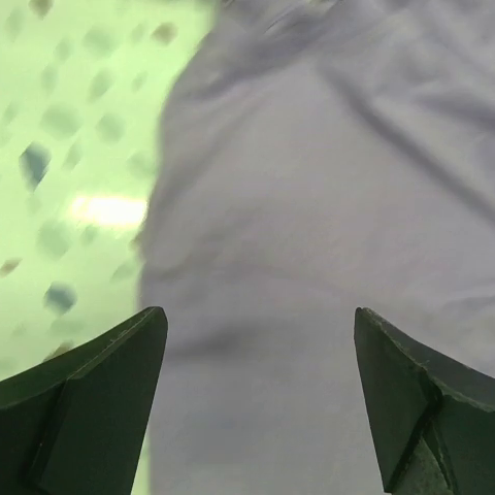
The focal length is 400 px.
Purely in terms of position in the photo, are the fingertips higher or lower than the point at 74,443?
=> higher
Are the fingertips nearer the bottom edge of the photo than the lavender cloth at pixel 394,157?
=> yes
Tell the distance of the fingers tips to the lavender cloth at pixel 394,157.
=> 14.3 centimeters
